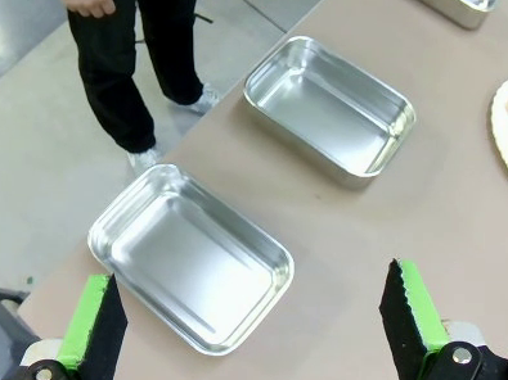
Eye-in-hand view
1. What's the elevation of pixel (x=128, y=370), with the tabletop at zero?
Pixel (x=128, y=370) is 0.0 cm above the tabletop.
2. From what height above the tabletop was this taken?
The camera is 49.1 cm above the tabletop.
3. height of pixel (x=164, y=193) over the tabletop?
Relative to the tabletop, the height of pixel (x=164, y=193) is 1.5 cm.
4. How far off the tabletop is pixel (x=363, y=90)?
Measured up from the tabletop, pixel (x=363, y=90) is at 3.1 cm.
